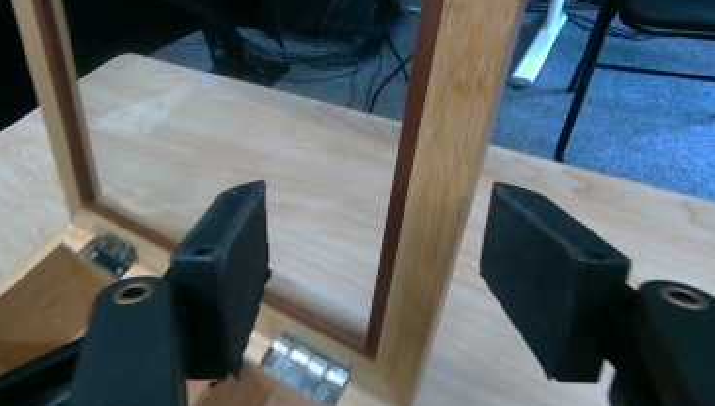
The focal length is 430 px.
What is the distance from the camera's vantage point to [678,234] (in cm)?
30.1

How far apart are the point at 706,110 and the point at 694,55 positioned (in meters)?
0.273

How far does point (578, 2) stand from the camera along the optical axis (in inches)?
64.19

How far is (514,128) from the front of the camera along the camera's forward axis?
1260mm

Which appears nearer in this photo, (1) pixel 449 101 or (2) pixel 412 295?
(1) pixel 449 101

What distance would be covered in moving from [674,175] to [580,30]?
2.353 ft

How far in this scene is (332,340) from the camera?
0.583 feet

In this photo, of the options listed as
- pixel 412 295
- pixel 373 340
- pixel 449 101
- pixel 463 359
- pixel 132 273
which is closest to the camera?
pixel 449 101

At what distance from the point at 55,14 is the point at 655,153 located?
132.1cm

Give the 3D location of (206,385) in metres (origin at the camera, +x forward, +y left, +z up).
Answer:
(0.185, 0.066, -0.080)

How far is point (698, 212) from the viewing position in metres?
0.312

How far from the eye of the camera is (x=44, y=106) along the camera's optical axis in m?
0.217

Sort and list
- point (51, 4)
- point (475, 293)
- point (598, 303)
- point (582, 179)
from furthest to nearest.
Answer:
point (582, 179) → point (475, 293) → point (51, 4) → point (598, 303)

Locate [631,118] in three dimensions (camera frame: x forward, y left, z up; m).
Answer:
(1.232, -0.771, 0.238)

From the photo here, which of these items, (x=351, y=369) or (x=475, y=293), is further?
(x=475, y=293)

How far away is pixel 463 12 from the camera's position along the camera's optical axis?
0.297ft

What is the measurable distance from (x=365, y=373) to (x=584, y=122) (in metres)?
1.276

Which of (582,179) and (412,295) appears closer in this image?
(412,295)

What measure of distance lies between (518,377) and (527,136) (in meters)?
1.097

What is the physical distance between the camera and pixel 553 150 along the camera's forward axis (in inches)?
46.81

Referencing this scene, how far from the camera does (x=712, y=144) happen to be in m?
1.146

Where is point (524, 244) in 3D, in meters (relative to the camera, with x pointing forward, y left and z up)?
(0.088, -0.034, -0.008)

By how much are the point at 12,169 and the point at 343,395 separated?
1.389 feet
